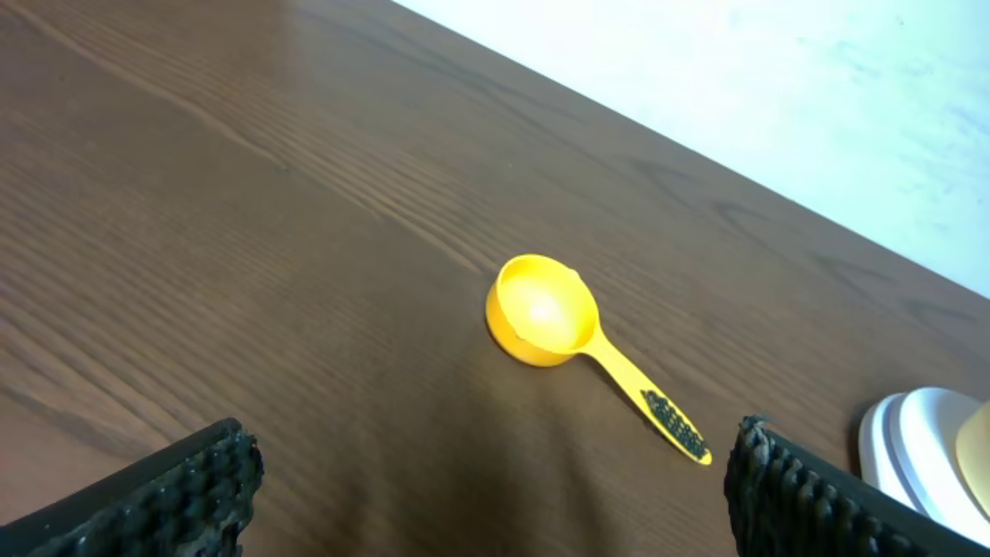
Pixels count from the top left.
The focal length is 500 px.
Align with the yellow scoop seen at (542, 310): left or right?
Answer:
right
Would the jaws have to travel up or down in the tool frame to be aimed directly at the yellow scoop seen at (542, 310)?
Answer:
down
